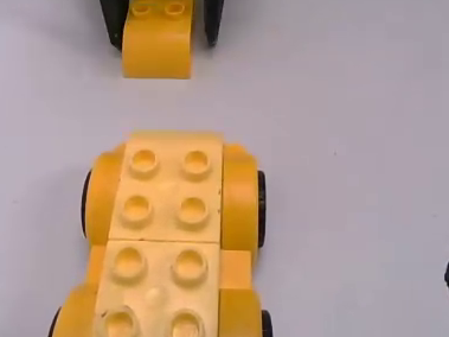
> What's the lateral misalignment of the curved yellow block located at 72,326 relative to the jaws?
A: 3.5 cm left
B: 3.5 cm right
A
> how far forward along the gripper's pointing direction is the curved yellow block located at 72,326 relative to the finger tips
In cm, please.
1.3 cm
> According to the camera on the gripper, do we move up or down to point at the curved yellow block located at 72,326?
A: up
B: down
B
